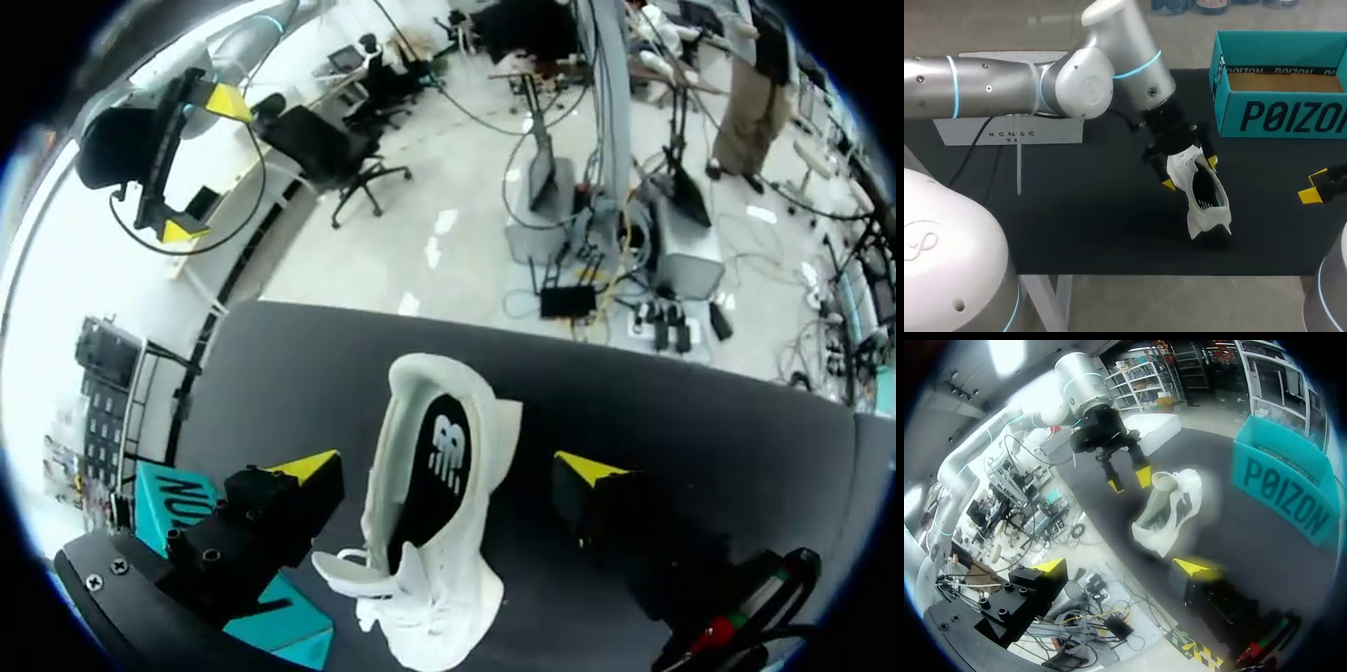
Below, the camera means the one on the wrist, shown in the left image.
- Would the black insole near (438, 468) be more than 50 centimetres from the camera in this shot?
= Nope
- What is the distance between the surface at (466, 228) and the black insole near (438, 468), measured point to point? [centimetres] Number only.
= 141.7
- Determine whether the surface at (347, 319) is positioned farther from the camera than the surface at (608, 449).
= Yep
- How far does the camera sit from the surface at (682, 492)? [centimetres] Number only.
= 16.9
- I want the one farther from the camera, the surface at (679, 274) or the surface at (466, 228).
= surface at (466, 228)
- The surface at (320, 342): more than 80 centimetres from the lens or not?
= Nope
- How far are the surface at (347, 319) and the surface at (682, 492) from each other? [centimetres] Number only.
= 43.4
